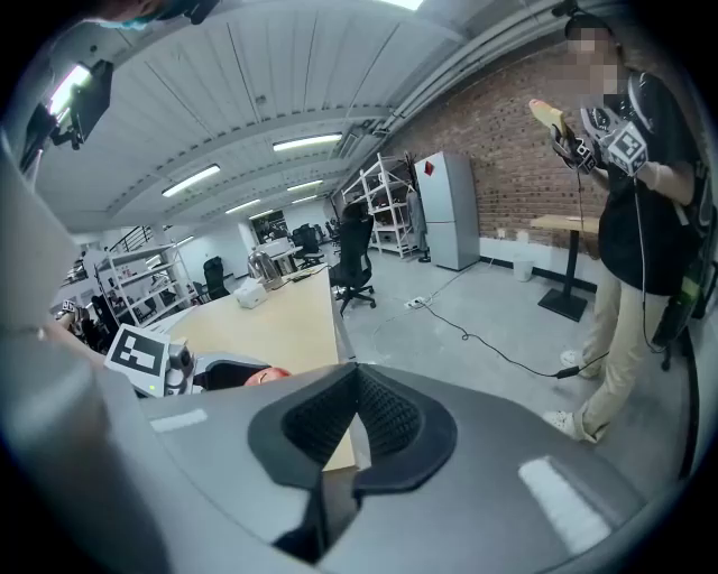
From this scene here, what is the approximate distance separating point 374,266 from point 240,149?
3.350 m

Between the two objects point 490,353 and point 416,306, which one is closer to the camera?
point 490,353

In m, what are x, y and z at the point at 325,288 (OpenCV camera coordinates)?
(-0.130, 0.028, 0.632)

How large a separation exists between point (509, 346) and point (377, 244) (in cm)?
352.2

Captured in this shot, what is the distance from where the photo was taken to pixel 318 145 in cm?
320.4

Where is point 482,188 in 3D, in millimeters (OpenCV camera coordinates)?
(1602, -1209, 1776)

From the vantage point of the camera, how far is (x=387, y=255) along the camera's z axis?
372.0cm

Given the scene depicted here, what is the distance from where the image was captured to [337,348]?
12.49 inches

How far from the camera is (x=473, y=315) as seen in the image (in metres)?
1.300

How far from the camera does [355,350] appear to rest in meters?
1.348

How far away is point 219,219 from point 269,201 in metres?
1.672

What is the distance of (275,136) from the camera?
7.466 feet

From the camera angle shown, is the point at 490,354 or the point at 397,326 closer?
the point at 490,354

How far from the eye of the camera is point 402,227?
300.4cm

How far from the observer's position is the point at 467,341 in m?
1.089

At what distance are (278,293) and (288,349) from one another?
1.483 feet

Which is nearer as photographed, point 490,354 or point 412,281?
point 490,354

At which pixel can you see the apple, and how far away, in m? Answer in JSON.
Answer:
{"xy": [266, 376], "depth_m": 0.182}
